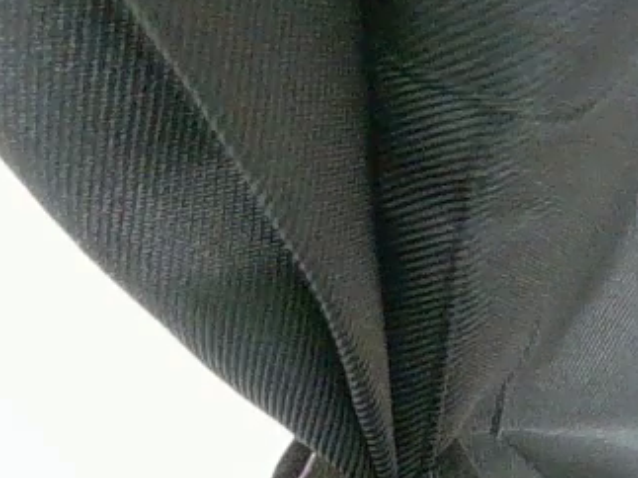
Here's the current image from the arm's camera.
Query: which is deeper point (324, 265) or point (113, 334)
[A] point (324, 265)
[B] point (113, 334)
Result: B
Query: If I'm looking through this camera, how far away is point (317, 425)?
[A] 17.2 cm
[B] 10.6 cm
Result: B
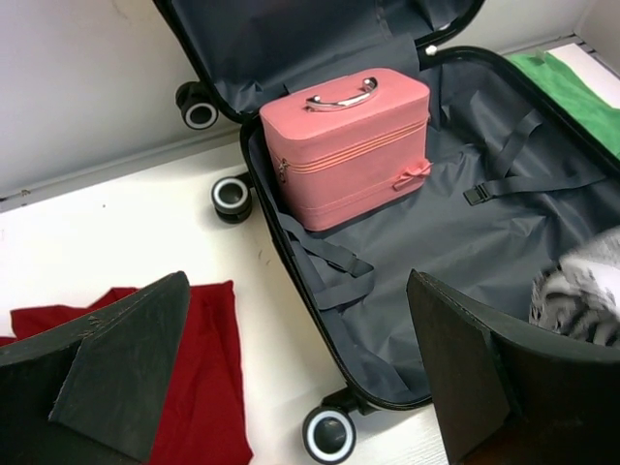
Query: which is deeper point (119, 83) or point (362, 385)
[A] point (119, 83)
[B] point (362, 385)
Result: A
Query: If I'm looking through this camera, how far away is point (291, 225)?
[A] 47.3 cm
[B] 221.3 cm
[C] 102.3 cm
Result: A
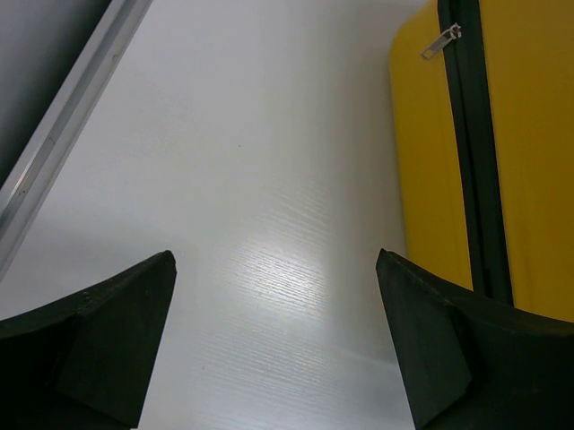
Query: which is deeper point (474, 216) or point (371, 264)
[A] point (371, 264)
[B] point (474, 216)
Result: A
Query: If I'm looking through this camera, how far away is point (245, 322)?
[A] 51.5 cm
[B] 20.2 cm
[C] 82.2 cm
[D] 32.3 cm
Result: D
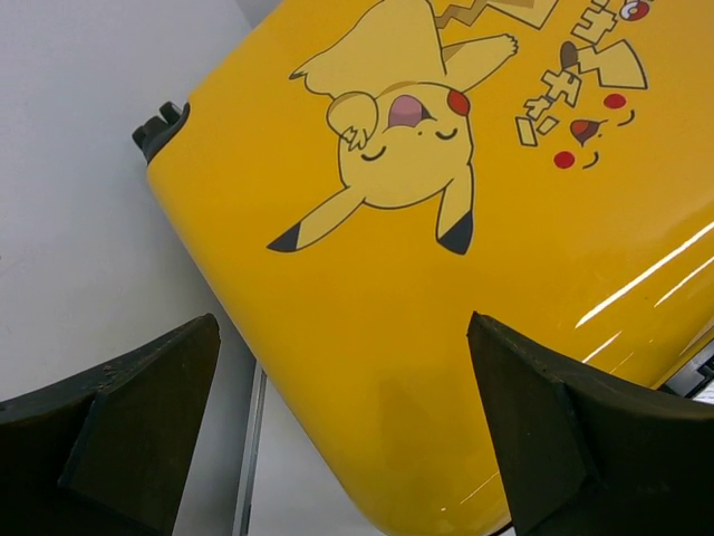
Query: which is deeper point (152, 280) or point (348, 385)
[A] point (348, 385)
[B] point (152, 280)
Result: B
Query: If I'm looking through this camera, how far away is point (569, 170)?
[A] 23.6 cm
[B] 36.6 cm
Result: A
